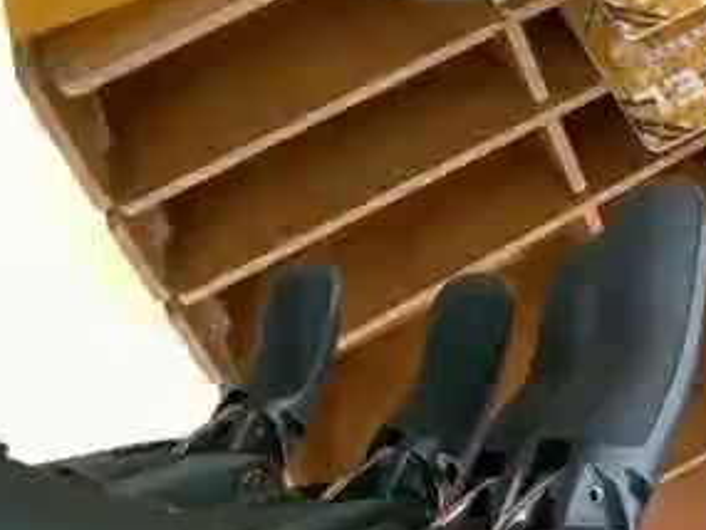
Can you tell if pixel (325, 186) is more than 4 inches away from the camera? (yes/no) Yes
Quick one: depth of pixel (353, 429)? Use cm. About 31.4 centimetres
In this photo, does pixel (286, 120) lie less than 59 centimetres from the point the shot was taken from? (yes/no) Yes
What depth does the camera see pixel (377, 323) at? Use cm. About 27.8 centimetres
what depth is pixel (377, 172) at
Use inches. About 10.7 inches
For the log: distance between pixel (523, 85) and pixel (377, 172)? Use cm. About 4.2 centimetres
